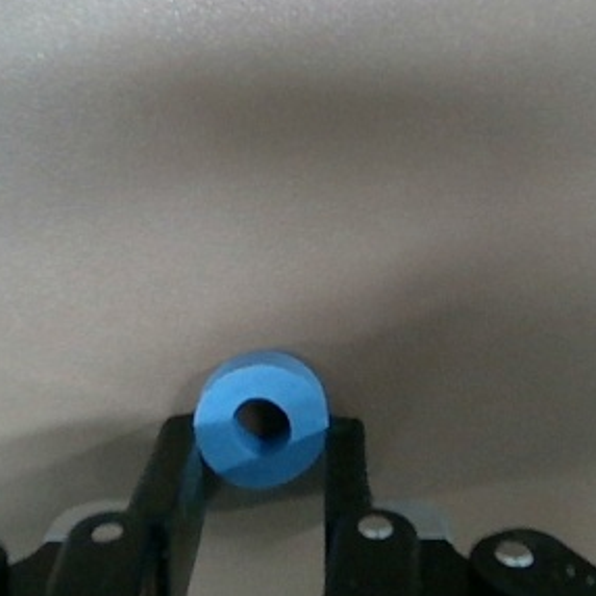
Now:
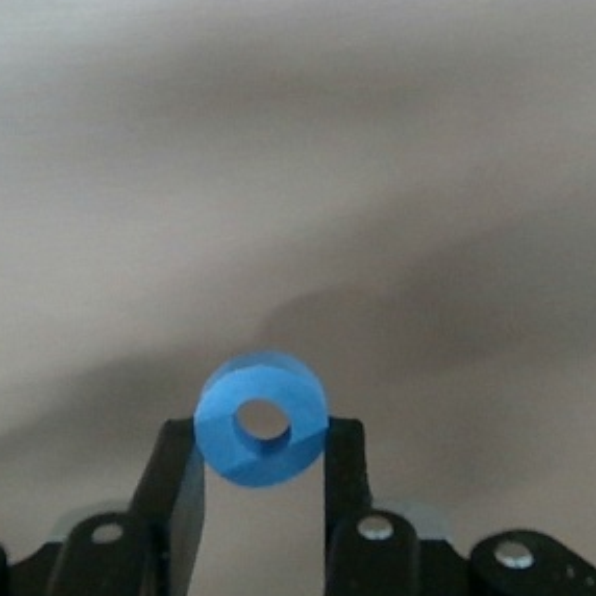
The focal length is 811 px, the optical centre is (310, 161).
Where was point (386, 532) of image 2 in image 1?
on the gripper
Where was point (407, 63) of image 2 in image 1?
[49, 34]
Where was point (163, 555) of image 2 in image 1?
on the gripper
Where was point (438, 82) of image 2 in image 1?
[89, 60]
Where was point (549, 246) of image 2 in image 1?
[235, 280]
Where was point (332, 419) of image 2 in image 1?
on the gripper
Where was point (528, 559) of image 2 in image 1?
on the gripper
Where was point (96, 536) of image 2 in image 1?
on the gripper
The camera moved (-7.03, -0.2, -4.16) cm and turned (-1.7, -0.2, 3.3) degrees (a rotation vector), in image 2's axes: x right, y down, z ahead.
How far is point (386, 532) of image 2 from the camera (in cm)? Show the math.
In image 1: it moves with the camera, so can't triangulate
Depth ≈ 11.6 cm
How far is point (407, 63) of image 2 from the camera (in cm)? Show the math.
In image 1: (49, 34)
Lens distortion: small
With the camera's turn undone = (49, 34) rotated by (1.7, 0.2, -3.3) degrees = (43, 25)
Parallax in x = 43 - 407 = -364 px
Pixels from centre = 43 - 310 = -267 px
Depth = (focal length · move right - pixels from centre · move ahead) / parallax = (811 · (-7.03) - (-267) · (-4.16)) / (-364) = (-5701.33 - 1110.72) / (-364) = -6812.05 / (-364) = 18.7 cm
